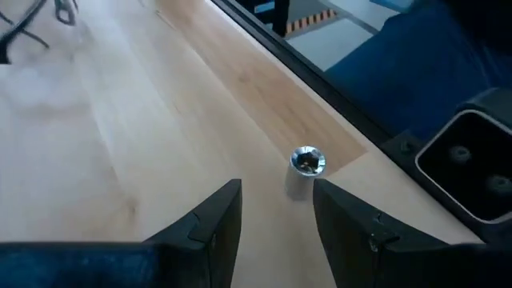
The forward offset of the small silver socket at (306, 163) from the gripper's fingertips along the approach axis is 0.014 metres.
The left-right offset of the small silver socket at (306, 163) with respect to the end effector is 0.013 metres to the right.
